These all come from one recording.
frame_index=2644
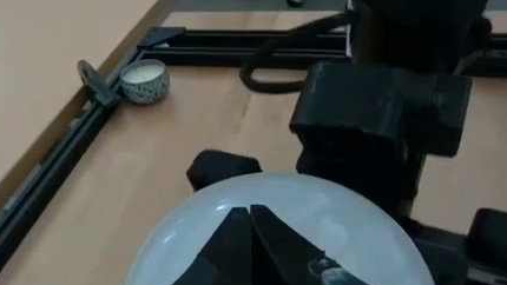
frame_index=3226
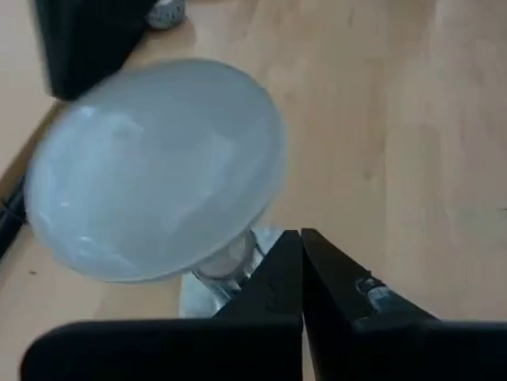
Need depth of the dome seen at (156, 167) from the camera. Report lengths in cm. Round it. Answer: Looks like 13 cm.
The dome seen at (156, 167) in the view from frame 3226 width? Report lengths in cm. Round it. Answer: Looks like 9 cm.
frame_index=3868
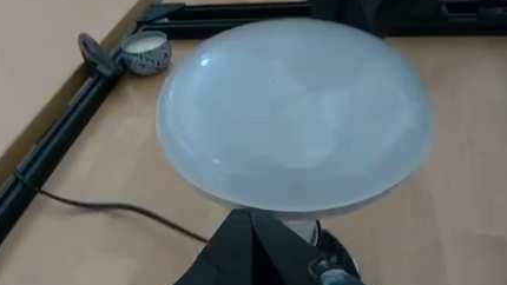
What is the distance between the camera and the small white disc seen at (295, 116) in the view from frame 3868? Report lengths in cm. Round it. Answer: Its depth is about 13 cm.
